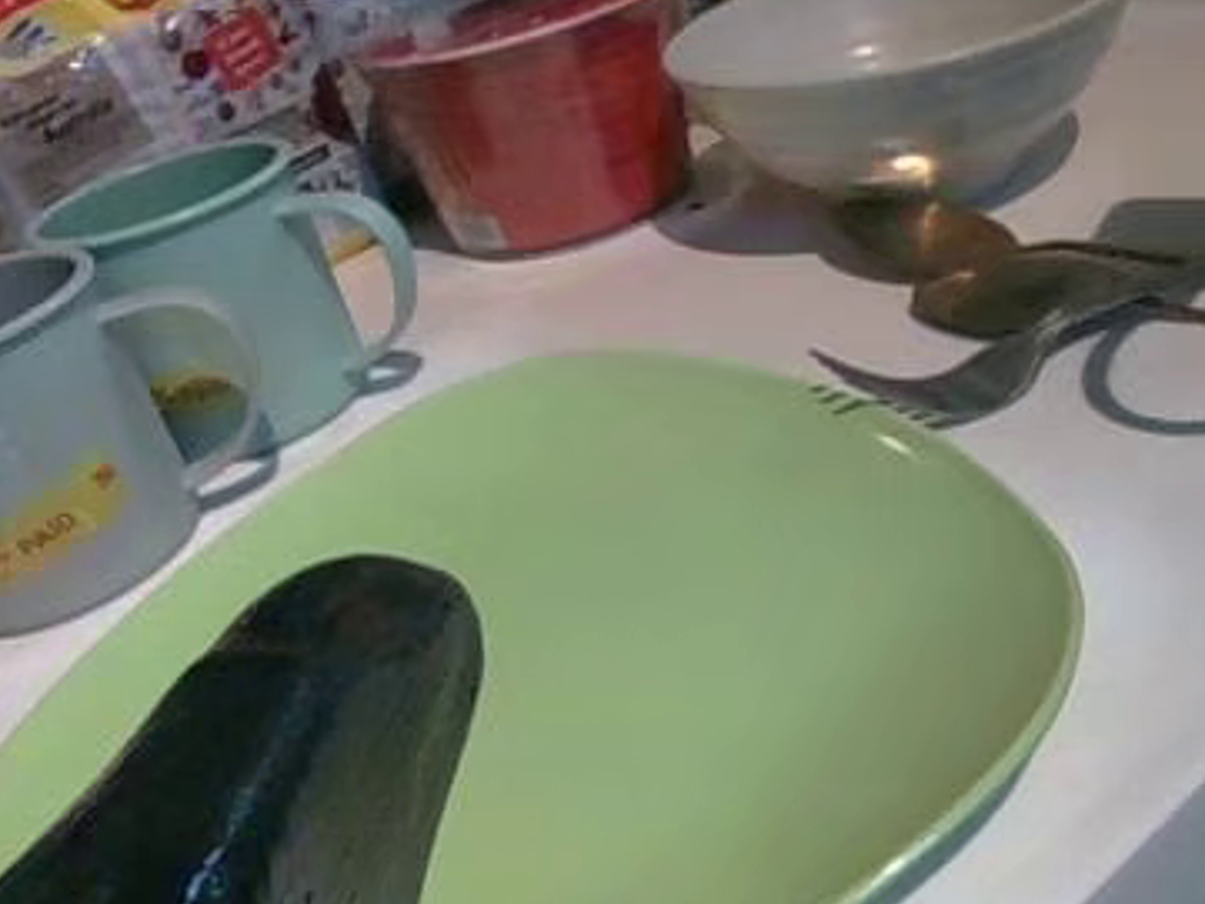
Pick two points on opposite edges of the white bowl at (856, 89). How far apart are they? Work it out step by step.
Physical span ≈ 12.8 cm
Edge pixels: (710, 124), (1116, 27)
Span in pixels = √((1116 − 710)² + (124 − 27)²) = 417 px
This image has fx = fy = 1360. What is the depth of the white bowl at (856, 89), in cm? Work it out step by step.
Distance from the camera = focal length × physical span ÷ span in pixels = 1360 × 12.8 ÷ 417 = 41.7 cm
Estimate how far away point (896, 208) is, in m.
0.430
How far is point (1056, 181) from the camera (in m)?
0.457
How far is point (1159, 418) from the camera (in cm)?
32.5
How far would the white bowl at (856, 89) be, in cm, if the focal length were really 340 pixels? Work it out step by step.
Distance from the camera = focal length × physical span ÷ span in pixels = 340 × 12.8 ÷ 417 = 10.4 cm
